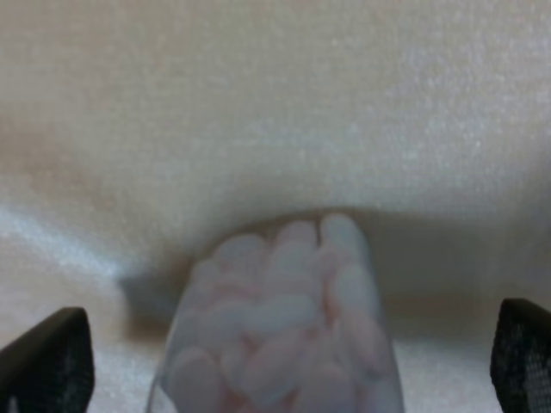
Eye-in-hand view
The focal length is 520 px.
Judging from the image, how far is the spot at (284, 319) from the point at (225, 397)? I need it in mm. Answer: 17 millimetres
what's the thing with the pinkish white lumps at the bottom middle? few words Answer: Unclear, maybe a pack of oval pieces
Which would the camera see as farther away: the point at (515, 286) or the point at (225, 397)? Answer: the point at (515, 286)
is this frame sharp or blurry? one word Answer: Blurry
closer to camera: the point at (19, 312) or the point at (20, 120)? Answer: the point at (20, 120)
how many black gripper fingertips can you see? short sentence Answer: Two black gripper fingertips are visible.
